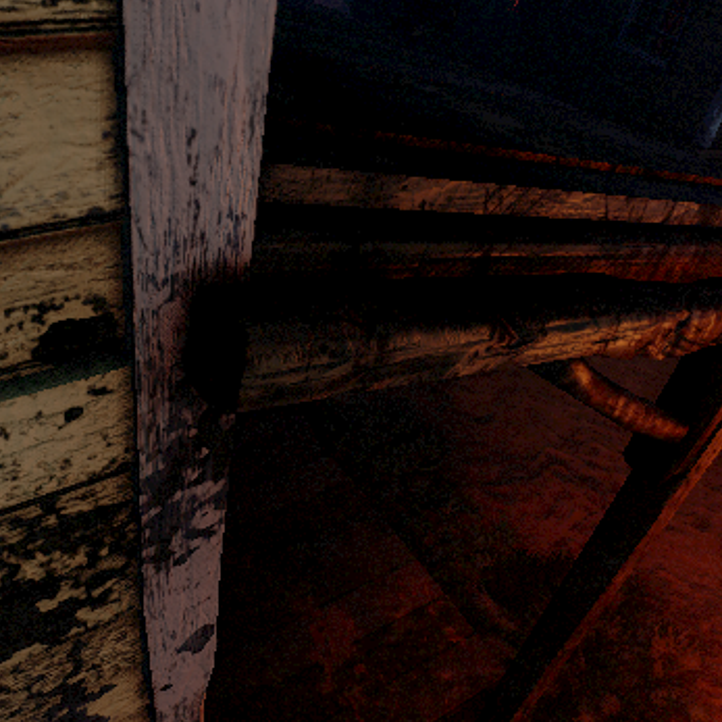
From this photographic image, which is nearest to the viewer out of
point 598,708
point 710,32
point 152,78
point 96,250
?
point 152,78

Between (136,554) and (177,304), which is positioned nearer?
(177,304)

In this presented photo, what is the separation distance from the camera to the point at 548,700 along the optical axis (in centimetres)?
489

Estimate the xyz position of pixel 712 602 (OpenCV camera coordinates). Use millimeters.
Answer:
(2650, 1855, 5958)

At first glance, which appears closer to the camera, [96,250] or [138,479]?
[96,250]

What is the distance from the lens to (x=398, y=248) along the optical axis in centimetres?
109

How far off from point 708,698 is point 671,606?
0.68 meters

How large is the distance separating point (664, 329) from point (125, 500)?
116 cm

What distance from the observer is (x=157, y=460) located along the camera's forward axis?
1.03 metres

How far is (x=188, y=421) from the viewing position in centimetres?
103

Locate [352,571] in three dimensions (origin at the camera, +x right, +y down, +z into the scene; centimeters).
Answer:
(-9, 127, 422)

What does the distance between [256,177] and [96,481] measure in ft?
1.82

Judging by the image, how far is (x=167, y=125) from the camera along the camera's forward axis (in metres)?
0.70

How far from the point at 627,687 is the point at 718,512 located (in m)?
2.41

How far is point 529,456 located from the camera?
22.4ft

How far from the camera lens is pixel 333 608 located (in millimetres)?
4000

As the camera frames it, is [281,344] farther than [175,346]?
No

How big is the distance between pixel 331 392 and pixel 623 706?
452 centimetres

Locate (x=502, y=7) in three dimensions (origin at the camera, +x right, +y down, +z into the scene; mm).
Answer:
(3809, -10011, 19175)

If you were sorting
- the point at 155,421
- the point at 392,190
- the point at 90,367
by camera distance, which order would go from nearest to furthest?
the point at 90,367, the point at 155,421, the point at 392,190

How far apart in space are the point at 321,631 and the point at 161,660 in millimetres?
2597

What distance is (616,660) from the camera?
5.36m

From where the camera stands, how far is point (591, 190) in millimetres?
1468
